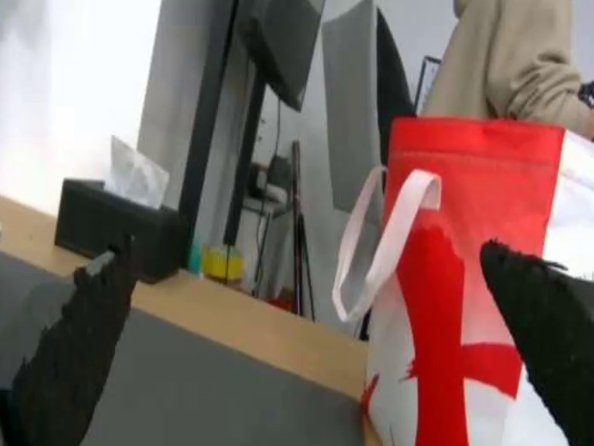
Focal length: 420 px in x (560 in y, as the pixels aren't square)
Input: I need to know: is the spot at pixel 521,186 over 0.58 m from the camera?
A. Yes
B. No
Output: B
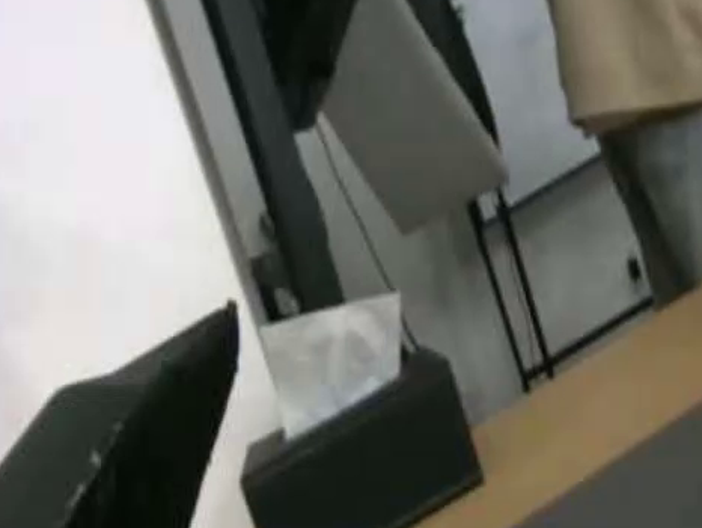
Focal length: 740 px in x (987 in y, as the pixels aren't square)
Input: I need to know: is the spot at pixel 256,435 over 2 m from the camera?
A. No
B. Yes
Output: A
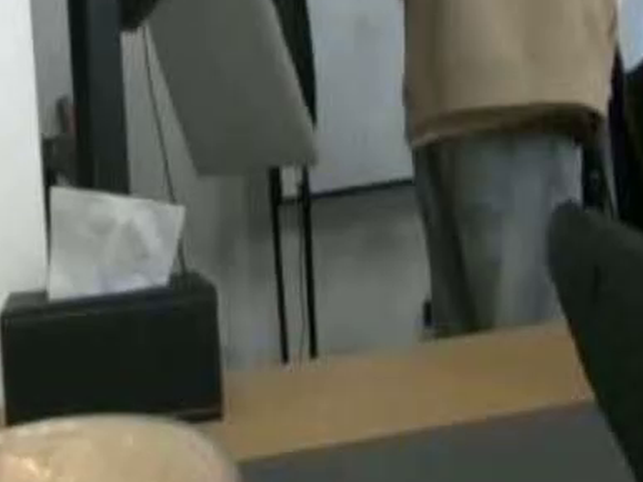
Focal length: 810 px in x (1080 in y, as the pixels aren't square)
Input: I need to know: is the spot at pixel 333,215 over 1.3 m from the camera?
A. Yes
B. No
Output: A
